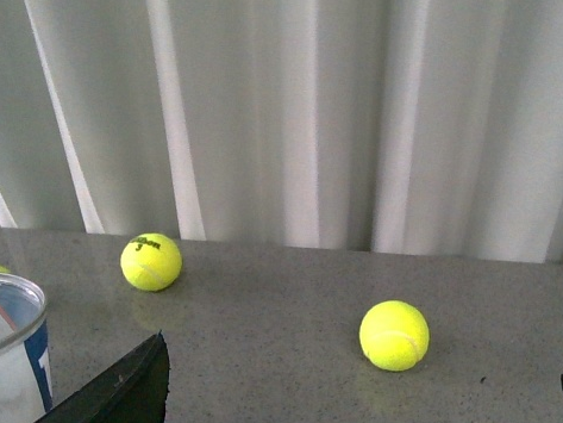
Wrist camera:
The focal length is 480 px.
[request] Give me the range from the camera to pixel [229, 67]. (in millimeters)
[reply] 596
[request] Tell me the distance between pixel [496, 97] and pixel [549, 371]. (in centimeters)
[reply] 32.1
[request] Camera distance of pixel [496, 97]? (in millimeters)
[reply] 563
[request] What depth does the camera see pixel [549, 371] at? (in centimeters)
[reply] 44.5
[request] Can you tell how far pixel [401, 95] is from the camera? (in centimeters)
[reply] 56.1
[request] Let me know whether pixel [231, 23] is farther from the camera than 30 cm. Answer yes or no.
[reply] yes
